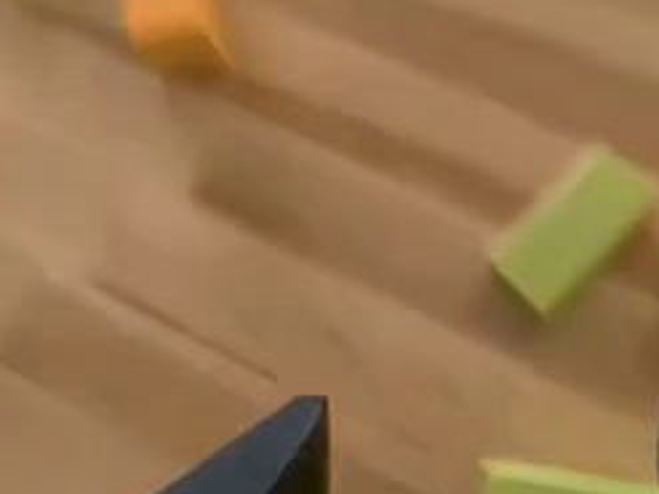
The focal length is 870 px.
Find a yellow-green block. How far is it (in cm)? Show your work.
Location: (593, 209)
Opposite edges: (514, 287), (633, 168)
Span in the image = √((633 - 514)² + (287 - 168)²) = 168 px
Real span ≈ 6.2 cm
Distance from the camera = focal length × real span / span in the image = 870 × 6.2 / 168 = 32.1 cm
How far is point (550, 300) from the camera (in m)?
0.314
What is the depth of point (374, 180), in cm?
34.5
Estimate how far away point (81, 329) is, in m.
0.347
